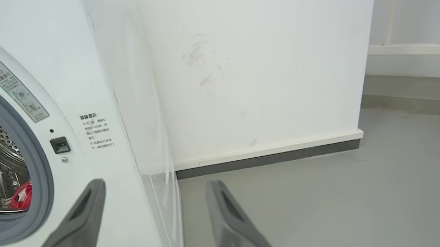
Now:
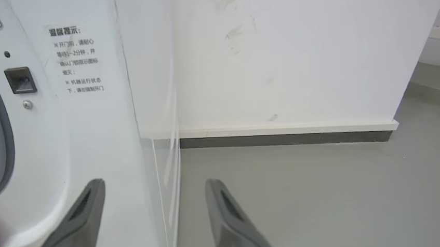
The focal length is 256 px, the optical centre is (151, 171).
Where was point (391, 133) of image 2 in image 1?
[359, 141]
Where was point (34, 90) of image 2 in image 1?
[68, 149]
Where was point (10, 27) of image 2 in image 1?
[54, 115]
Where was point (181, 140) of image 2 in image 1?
[177, 172]
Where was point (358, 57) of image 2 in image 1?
[313, 84]
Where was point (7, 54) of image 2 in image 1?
[51, 131]
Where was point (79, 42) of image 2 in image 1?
[97, 120]
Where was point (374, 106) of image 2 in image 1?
[338, 121]
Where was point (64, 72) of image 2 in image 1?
[89, 138]
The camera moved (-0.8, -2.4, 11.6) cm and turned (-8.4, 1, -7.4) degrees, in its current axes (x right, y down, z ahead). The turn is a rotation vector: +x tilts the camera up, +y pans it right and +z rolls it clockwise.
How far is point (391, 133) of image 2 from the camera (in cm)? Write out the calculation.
In image 1: (359, 141)
Lens distortion: too large to triangulate
Depth by eye ≈ 79.6 cm
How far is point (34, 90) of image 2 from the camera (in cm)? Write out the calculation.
In image 1: (68, 149)
Lens distortion: small
Corrected for the turn = (68, 149) rotated by (8.4, -1, 7.4) degrees = (67, 99)
Parallax in x = 67 − 34 = 33 px
Pixels from centre = 67 − 151 = -84 px
Depth = (focal length × move right − pixels from centre × move ahead) / parallax = (256 × (-0.8) − (-84) × 11.6) / 33 = (-204.8 − (-974.4)) / 33 = 769.6 / 33 = 23.3 cm
